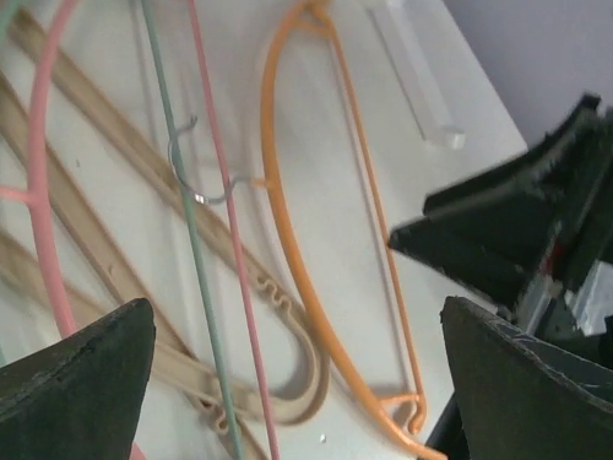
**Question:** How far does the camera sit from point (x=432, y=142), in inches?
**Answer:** 20.8 inches

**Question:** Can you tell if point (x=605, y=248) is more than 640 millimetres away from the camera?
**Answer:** no

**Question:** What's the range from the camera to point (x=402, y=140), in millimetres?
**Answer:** 502 millimetres

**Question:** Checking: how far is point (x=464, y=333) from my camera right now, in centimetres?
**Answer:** 12.9 centimetres

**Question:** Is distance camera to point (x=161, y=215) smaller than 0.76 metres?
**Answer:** yes

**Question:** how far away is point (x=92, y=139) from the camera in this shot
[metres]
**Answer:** 0.296 metres

